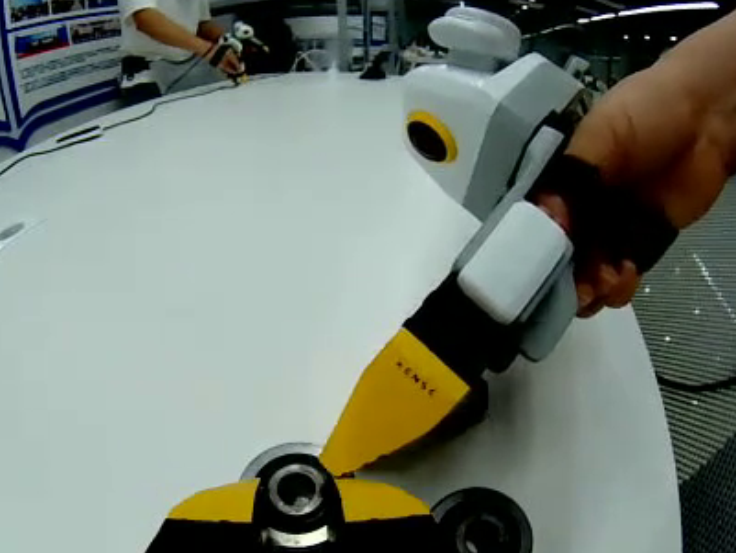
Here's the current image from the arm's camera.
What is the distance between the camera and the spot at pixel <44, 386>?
15.2 cm.
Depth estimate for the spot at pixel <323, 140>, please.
52.6 cm.
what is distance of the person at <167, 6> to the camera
103.2 cm.
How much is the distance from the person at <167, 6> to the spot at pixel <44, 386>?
147.1 cm.
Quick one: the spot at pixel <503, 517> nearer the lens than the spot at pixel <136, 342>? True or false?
True.
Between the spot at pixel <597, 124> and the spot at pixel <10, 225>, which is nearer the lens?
The spot at pixel <597, 124>.
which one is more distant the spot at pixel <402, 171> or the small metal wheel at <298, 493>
The spot at pixel <402, 171>.
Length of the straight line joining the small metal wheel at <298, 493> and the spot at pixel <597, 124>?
17.5 cm.
